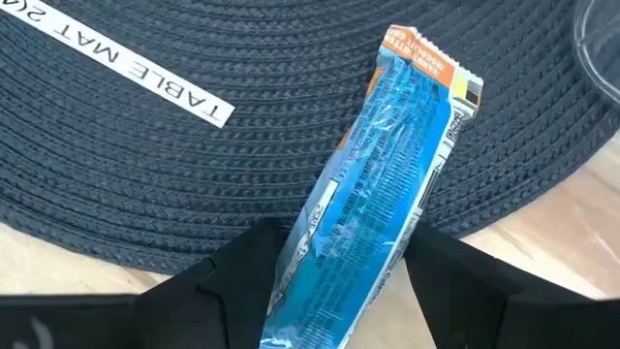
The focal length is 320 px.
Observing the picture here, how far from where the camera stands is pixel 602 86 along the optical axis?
0.349 feet

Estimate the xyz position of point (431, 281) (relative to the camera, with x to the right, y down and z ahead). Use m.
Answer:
(0.033, 0.029, 0.085)

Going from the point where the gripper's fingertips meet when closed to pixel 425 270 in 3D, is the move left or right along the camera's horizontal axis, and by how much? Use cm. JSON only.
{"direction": "right", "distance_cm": 2.2}

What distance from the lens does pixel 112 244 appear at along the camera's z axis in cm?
10.0

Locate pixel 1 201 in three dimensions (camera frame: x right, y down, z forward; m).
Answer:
(-0.099, 0.008, 0.100)

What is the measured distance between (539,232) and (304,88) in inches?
3.63

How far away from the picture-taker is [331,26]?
0.105 m

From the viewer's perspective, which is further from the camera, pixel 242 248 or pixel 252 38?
pixel 252 38

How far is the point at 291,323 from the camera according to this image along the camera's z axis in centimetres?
8.8

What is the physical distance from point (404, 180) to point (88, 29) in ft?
0.370

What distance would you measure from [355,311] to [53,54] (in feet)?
0.412

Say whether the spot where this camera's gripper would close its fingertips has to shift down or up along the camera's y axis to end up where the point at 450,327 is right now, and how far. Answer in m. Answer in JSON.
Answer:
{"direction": "down", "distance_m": 0.019}

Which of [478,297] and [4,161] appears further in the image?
[4,161]

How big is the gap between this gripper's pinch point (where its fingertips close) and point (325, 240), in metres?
0.024

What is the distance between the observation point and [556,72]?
0.106 metres

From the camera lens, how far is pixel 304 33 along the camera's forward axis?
0.344 ft

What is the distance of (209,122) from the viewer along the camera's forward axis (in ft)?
0.337

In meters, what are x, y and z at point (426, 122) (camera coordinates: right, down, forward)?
(0.033, -0.015, 0.088)

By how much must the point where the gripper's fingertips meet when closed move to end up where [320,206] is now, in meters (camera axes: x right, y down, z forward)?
(-0.008, -0.010, -0.021)

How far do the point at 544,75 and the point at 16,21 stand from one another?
178 millimetres

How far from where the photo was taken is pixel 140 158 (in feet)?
0.333

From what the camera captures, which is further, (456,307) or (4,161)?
(4,161)

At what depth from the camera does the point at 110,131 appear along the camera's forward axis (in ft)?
0.333

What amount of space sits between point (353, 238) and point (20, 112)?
11.4 centimetres

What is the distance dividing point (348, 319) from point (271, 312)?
0.072 ft
